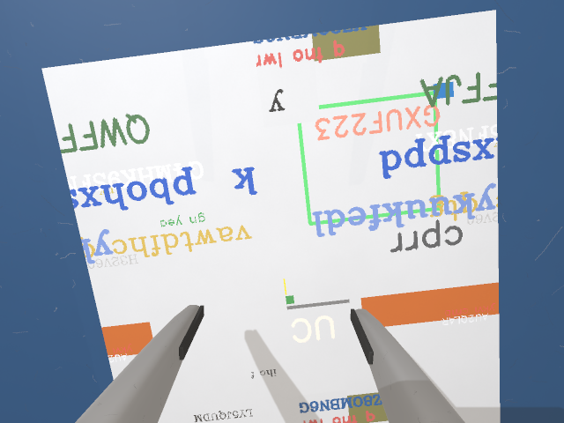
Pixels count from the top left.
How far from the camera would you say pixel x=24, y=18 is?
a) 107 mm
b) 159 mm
b

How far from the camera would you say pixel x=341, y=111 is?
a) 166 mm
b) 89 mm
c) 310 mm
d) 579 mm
a

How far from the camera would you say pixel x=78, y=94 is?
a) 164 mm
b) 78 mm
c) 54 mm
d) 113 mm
a

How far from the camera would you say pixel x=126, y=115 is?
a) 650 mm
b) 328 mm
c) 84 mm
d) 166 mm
d

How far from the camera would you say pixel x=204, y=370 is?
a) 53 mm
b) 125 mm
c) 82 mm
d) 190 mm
d

